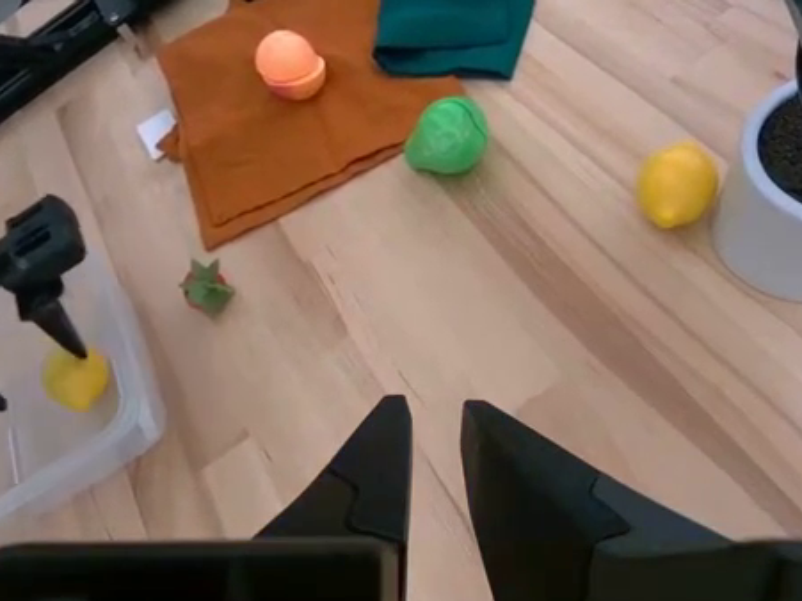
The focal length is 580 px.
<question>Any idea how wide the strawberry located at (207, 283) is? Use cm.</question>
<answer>Just about 3.6 centimeters.</answer>
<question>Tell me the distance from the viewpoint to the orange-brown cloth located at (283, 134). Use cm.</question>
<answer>It's 47.9 centimeters away.</answer>
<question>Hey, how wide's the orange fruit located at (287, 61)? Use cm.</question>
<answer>I'd put it at 5.9 centimeters.</answer>
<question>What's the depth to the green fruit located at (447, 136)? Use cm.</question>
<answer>Roughly 38.2 centimeters from the viewpoint.</answer>
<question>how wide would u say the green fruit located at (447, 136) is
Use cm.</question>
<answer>About 5.3 centimeters across.</answer>
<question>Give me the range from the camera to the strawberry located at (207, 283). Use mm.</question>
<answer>Close to 412 millimeters.</answer>
